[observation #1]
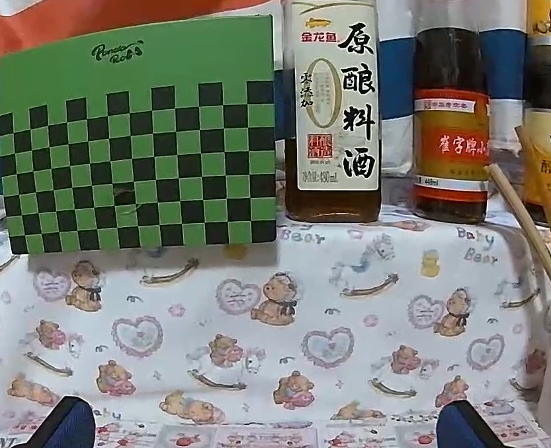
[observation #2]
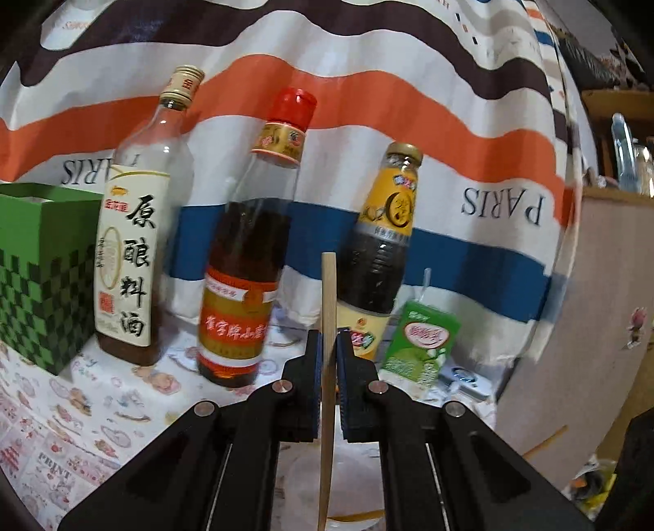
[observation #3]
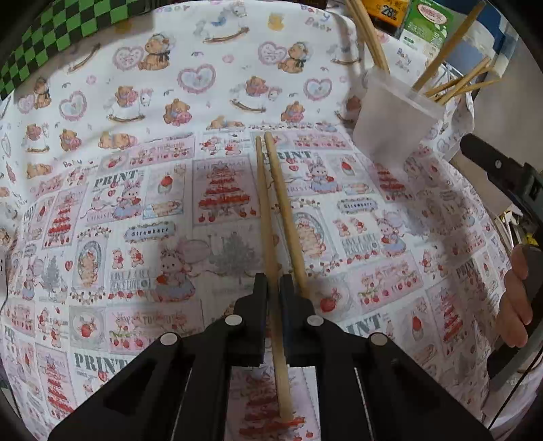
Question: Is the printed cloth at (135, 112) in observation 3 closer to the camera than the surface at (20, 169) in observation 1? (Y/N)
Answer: Y

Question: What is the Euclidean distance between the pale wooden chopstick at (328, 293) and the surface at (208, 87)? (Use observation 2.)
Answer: Around 221 mm

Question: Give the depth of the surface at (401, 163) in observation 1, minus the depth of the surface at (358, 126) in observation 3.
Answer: 111 mm

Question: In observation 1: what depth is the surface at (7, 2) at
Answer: Around 256 mm

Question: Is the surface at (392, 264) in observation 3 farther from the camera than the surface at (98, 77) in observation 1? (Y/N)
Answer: N

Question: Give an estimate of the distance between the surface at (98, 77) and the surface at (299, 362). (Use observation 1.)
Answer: Around 227 mm

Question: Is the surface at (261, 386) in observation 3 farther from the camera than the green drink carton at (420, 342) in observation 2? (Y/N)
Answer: N

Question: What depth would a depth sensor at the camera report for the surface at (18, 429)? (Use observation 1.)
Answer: Around 247 mm

